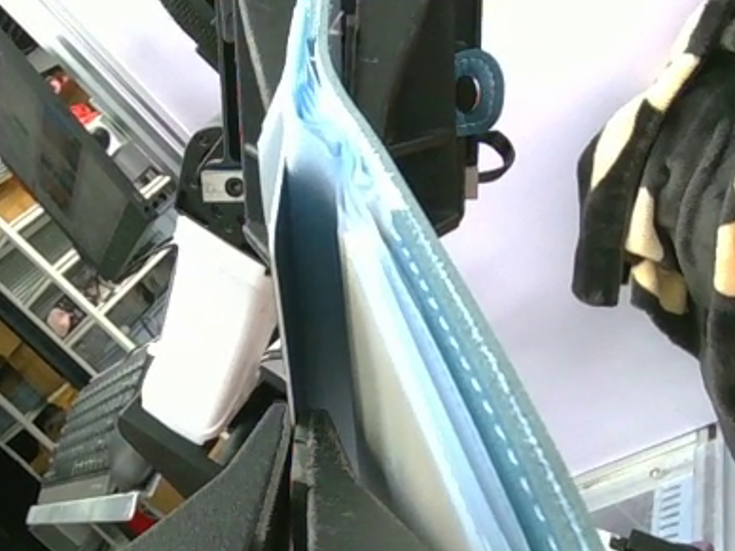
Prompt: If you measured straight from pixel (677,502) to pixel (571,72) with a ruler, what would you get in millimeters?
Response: 373mm

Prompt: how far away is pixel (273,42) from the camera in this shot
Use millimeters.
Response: 184mm

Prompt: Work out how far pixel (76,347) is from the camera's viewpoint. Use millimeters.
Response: 4344mm

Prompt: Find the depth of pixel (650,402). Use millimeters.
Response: 763mm

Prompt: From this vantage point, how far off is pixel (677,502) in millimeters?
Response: 700mm

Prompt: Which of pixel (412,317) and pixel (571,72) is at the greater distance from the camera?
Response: pixel (571,72)

